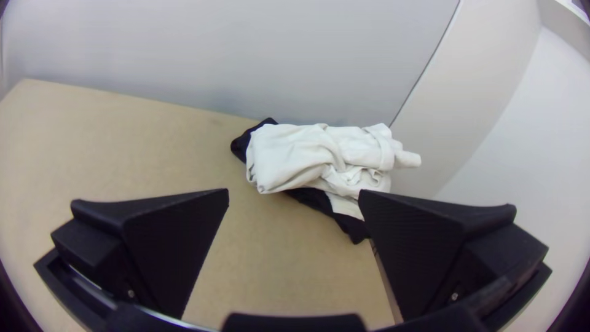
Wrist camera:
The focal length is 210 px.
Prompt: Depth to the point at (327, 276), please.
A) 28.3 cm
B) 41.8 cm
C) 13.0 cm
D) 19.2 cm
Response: A) 28.3 cm

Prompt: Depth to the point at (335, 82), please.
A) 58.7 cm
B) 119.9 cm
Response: A) 58.7 cm

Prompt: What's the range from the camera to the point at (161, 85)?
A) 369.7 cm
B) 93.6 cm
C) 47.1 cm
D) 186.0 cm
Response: C) 47.1 cm

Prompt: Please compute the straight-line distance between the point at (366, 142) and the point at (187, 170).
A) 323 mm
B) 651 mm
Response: A) 323 mm

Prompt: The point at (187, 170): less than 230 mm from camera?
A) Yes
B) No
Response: B) No

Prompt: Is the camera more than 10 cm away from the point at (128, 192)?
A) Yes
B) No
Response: A) Yes

